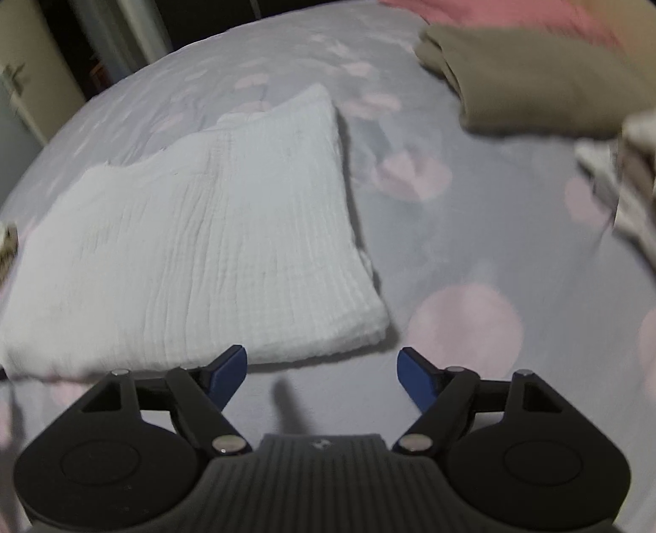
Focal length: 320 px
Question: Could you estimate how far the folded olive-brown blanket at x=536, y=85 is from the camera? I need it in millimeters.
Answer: 239 millimetres

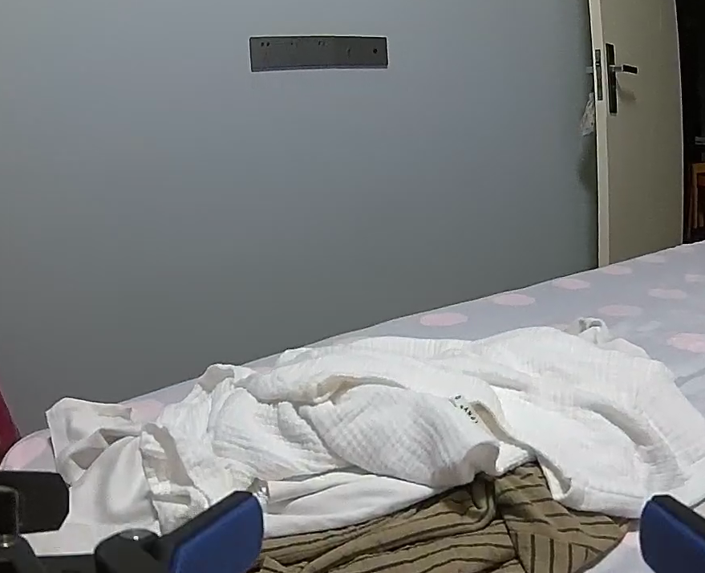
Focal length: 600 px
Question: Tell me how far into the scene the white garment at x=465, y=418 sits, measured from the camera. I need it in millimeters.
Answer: 399 millimetres

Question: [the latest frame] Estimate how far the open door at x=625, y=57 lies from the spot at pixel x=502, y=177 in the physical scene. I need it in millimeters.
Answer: 870 millimetres

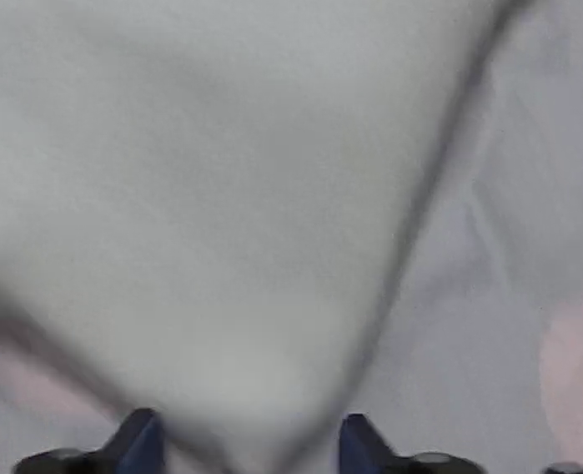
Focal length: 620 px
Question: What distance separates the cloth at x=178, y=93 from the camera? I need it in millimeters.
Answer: 167 millimetres

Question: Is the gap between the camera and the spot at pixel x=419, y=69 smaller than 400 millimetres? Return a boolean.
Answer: true

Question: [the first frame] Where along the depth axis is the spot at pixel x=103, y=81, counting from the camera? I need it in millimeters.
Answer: 2444 millimetres

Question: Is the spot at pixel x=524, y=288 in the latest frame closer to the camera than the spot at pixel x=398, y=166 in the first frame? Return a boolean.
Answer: true

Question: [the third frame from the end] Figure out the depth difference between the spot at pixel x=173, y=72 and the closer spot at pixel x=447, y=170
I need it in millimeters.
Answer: 496 millimetres

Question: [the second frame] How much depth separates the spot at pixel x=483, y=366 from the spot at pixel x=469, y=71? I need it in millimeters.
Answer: 1536 millimetres

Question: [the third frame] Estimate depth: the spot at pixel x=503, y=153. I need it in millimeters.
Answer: 204 millimetres

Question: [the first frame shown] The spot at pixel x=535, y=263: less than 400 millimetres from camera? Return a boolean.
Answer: true

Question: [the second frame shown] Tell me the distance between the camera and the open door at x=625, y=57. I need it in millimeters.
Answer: 2304 millimetres

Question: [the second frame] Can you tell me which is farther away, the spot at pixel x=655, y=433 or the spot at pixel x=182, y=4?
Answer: the spot at pixel x=182, y=4

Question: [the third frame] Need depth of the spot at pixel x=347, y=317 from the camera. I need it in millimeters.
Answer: 156 millimetres

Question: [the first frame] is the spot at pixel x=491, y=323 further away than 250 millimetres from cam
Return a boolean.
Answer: false

